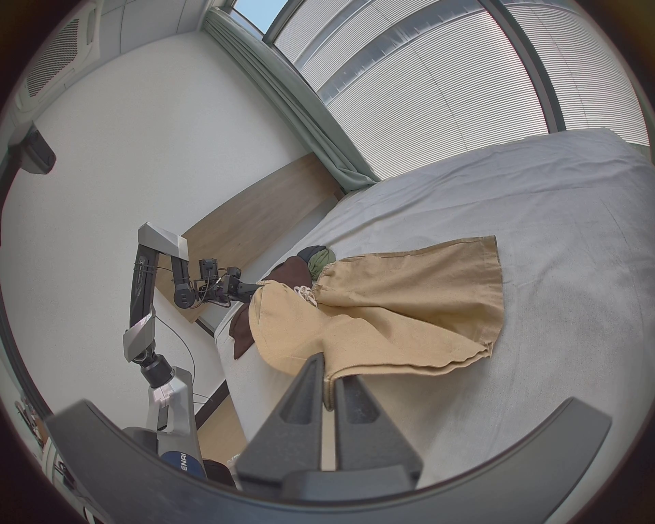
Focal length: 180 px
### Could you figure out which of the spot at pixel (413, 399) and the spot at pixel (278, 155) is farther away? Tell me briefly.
Looks like the spot at pixel (278, 155).

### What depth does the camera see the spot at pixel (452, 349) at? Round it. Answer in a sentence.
It's roughly 15 centimeters from the lens.

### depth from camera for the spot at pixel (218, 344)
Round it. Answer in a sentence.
That's 69 centimeters.

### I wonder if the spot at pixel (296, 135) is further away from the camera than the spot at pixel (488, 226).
Yes

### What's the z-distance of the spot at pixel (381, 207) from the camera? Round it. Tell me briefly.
77 centimeters, roughly.

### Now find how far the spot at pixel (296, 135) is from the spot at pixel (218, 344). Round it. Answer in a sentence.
It's about 155 centimeters.

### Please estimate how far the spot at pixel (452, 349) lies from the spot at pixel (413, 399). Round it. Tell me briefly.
Estimated: 9 centimeters.

